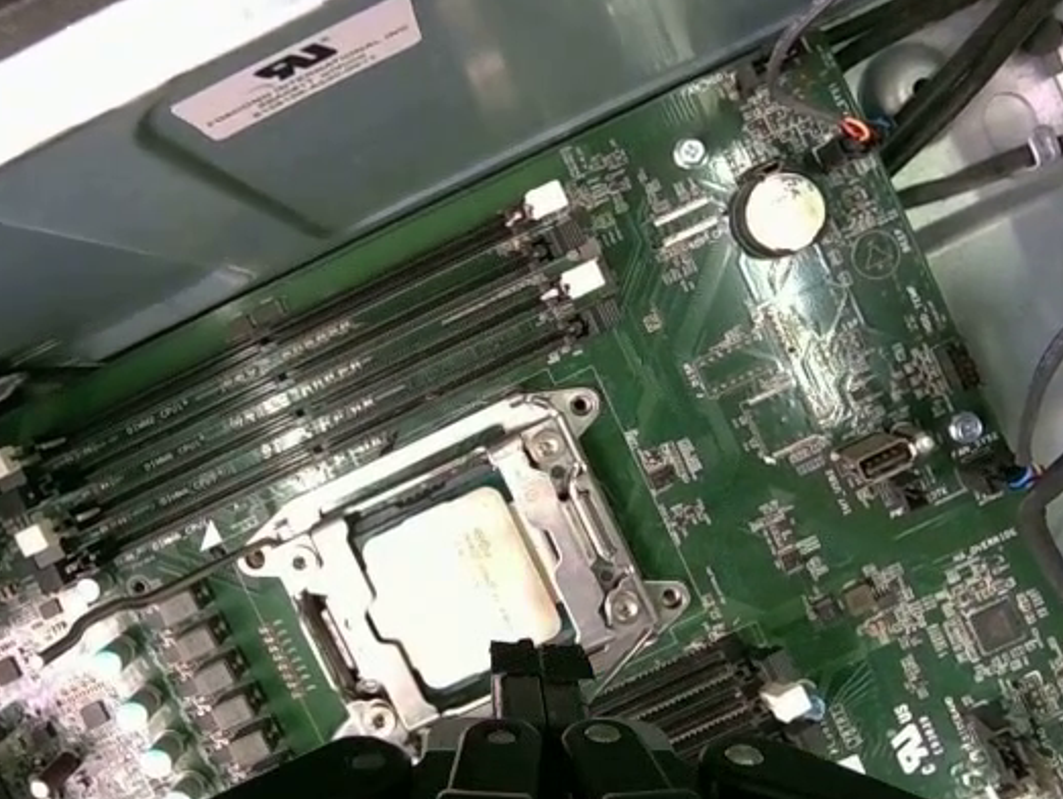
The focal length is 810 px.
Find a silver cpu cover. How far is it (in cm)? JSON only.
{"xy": [475, 537], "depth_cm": 20.1}
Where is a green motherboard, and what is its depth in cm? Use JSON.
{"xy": [797, 459], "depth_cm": 20.8}
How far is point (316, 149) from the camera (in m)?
0.129
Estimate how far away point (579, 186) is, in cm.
20.5
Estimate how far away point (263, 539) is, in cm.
20.7
